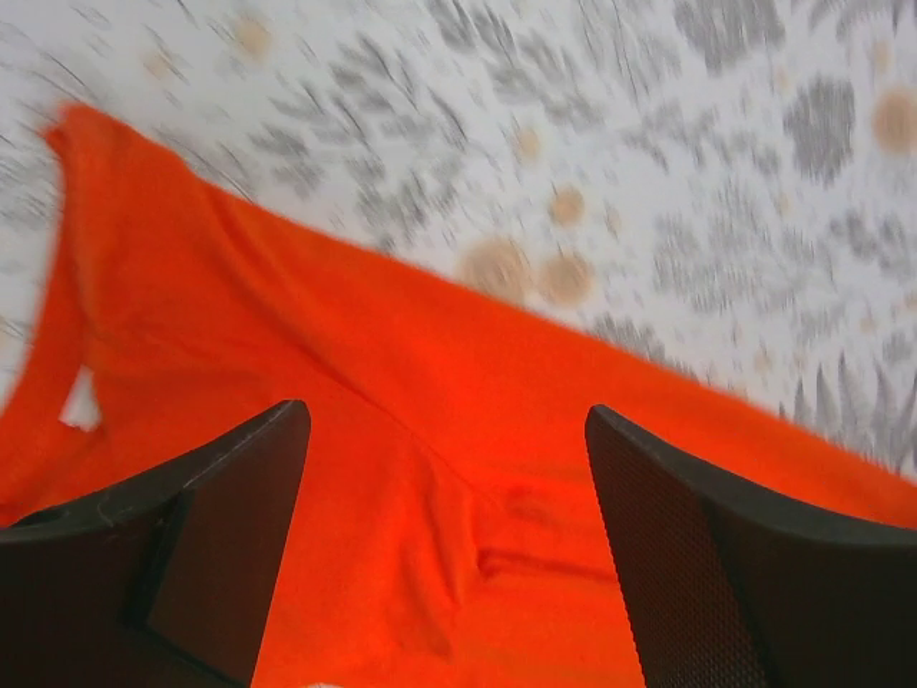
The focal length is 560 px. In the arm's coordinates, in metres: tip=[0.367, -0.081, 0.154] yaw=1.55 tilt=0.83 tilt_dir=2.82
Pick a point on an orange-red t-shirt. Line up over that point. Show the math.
Orange-red t-shirt: at (447, 562)
Spot straight below the gripper: (367, 364)
Error right in the image ≈ 0.040 m
Error up in the image ≈ -0.104 m
Image right, in the arm's axes = (cos(yaw), sin(yaw)) = (cos(1.55), sin(1.55)) = (0.021, 1.000)
Image up, in the arm's axes = (-sin(yaw), cos(yaw)) = (-1.000, 0.021)
Move = error right × image right + error up × image up = 0.040 × (0.021, 1.000) + (-0.104) × (-1.000, 0.021) = (0.105, 0.038) m
Goal = tip + move = (0.367, -0.081) + (0.105, 0.038) = (0.472, -0.043) m
Distance to move = √(0.105² + 0.038²) = 0.112 m
Lined up already (within 0.02 m)? 0.112 ≥ 0.02, so no
